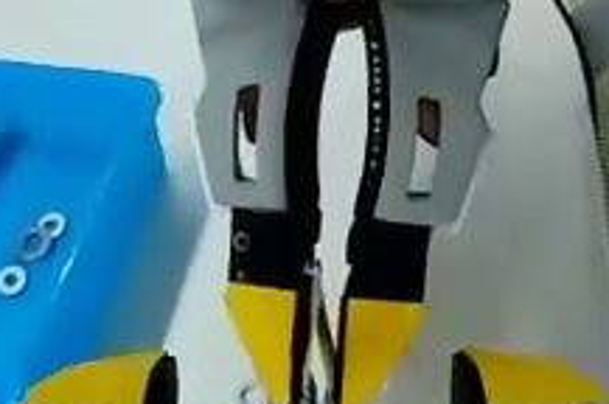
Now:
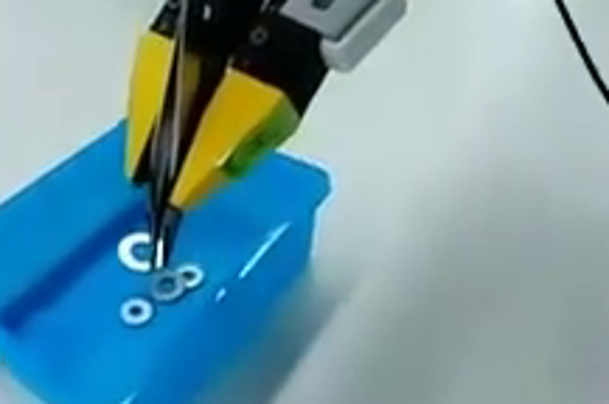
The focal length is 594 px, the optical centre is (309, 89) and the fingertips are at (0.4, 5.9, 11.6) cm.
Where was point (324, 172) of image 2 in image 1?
[151, 80]
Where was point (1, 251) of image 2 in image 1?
out of view
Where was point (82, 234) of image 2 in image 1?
out of view
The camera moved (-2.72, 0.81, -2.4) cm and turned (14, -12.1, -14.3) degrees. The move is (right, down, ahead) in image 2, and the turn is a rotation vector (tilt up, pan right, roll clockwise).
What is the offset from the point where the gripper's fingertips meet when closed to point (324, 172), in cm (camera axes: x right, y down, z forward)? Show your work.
Same point in image 1: (151, 80)
Lens distortion: small
With the camera's turn undone = (151, 80) rotated by (-14, 12.1, 14.3) degrees = (266, 201)
Disparity in x = 266 - 324 = -58 px
Pixels from centre = 266 - 309 = -43 px
Depth = (focal length × move right - pixels from centre × move ahead) / disparity = (594 × (-2.72) - (-43) × (-2.4)) / (-58) = (-1615.68 - 103.2) / (-58) = -1718.88 / (-58) = 29.6 cm
Right of the camera = (x - centre x) × depth / focal length = (324 - 309) × 29.6 / 594 = 0.7 cm
Down from the camera = (y - centre y) × depth / focal length = (172 - 89) × 29.6 / 594 = 4.1 cm
Offset = (right, down, depth) - fingertips = (0.7, 4.1, 29.6) - (0.4, 5.9, 11.6) = (0.3, -1.8, 18.0) cm
Between the fingers? no
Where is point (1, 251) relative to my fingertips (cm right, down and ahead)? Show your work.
Same point in image 1: out of view, so can't triangulate
Estimated depth ≈ 24.8 cm
Right of the camera ≈ -14.7 cm
Down from the camera ≈ 7.7 cm
Offset = (right, down, depth) - fingertips = (-14.7, 7.7, 24.8) - (0.4, 5.9, 11.6) = (-15.1, 1.8, 13.2) cm
Between the fingers? no
